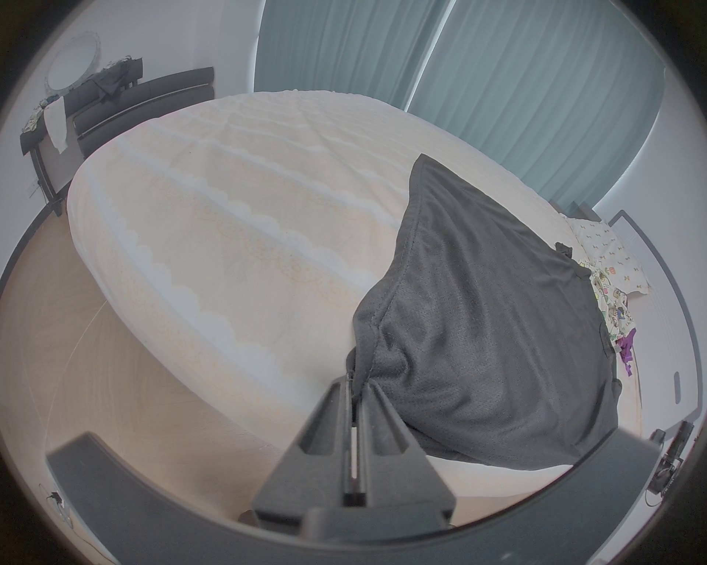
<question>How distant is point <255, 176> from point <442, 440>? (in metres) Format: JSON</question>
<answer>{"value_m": 0.255}</answer>
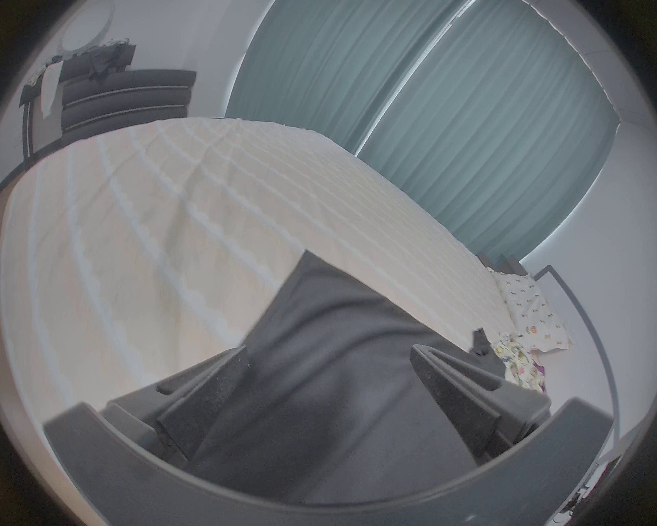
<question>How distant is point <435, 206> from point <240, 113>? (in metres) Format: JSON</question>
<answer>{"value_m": 2.141}</answer>
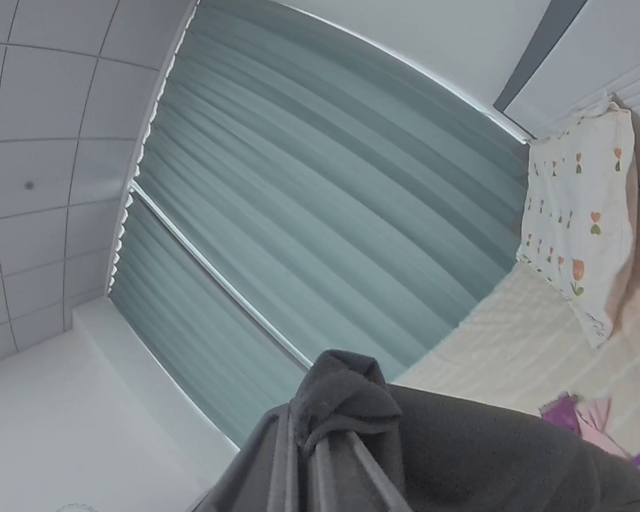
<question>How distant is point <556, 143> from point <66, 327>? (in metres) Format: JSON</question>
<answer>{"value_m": 4.261}</answer>
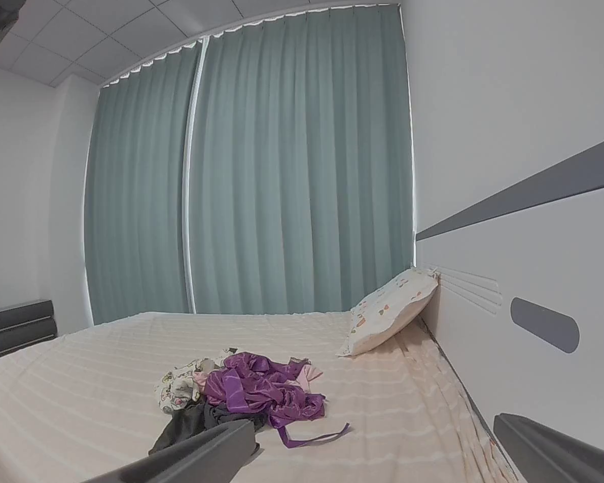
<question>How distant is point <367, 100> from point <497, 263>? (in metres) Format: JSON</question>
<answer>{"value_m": 1.858}</answer>
